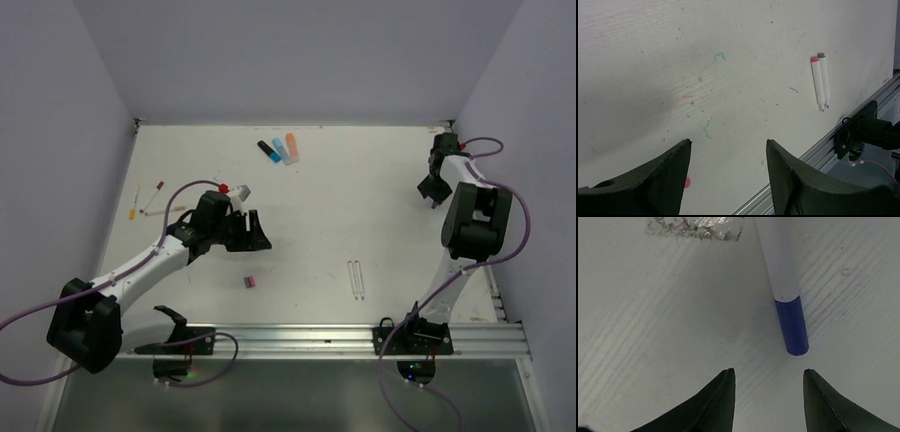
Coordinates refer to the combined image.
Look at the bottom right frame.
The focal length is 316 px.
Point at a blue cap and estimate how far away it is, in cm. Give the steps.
Location: (792, 325)
Opposite edges: (781, 329), (804, 324)
Apparent size = √((804 - 781)² + (329 - 324)²) = 24 px
Real size ≈ 1.2 cm
Distance from the camera = focal length · real size / apparent size = 316 · 1.2 / 24 = 15.8 cm
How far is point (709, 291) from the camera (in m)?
0.160
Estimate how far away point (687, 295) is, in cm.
16.0
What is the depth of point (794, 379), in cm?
17.8
